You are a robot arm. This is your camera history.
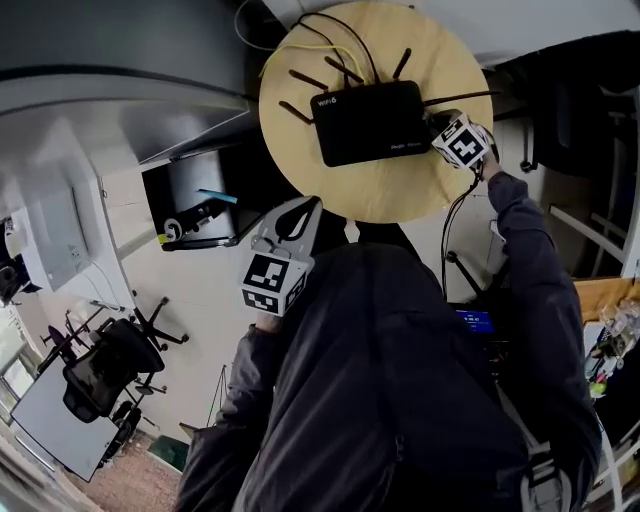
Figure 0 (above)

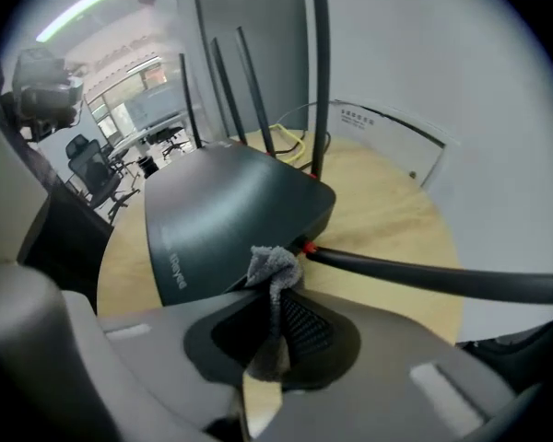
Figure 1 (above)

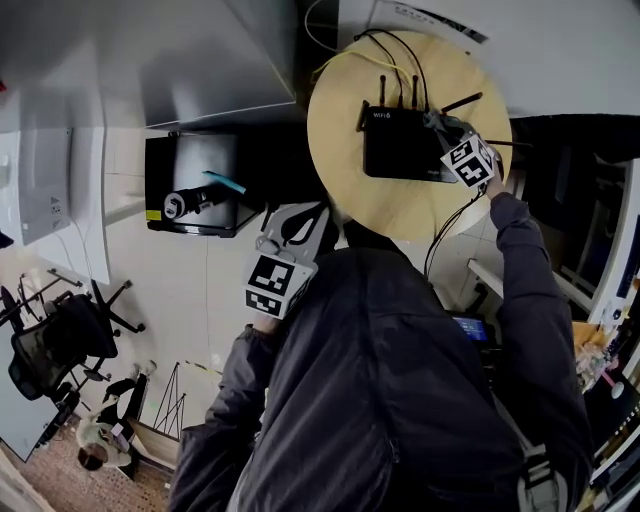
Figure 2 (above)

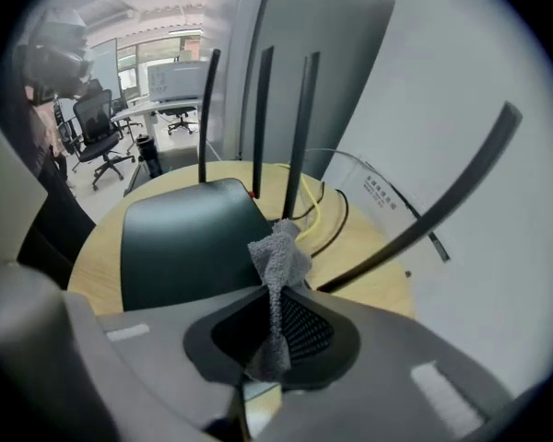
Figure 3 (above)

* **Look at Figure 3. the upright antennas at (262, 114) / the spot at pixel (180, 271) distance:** 7.6 inches
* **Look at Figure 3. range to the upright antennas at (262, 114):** 5.5 inches
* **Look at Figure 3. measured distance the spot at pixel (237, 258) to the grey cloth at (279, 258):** 1.9 inches
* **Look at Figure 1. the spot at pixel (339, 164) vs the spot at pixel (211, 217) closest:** the spot at pixel (211, 217)
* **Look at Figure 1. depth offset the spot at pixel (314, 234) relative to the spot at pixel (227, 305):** 2.1 inches
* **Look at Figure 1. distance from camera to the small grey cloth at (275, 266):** 4.2 inches
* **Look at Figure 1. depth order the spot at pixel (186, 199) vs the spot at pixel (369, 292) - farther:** the spot at pixel (186, 199)
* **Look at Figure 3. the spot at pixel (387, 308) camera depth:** 6.7 inches
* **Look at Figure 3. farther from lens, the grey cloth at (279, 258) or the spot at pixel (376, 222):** the spot at pixel (376, 222)
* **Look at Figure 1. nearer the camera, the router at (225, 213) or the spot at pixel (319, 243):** the router at (225, 213)
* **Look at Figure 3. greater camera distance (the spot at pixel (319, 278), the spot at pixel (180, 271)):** the spot at pixel (319, 278)
